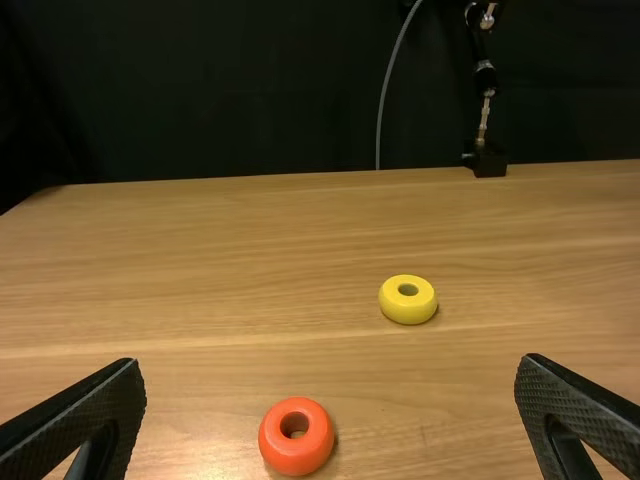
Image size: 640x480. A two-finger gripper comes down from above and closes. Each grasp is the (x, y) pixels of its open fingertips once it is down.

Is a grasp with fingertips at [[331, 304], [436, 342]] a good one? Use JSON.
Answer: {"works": false, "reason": "slips"}

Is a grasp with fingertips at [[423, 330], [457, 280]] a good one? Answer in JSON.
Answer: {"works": false, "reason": "slips"}

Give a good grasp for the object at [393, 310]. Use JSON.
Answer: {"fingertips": [[365, 300], [449, 311]]}

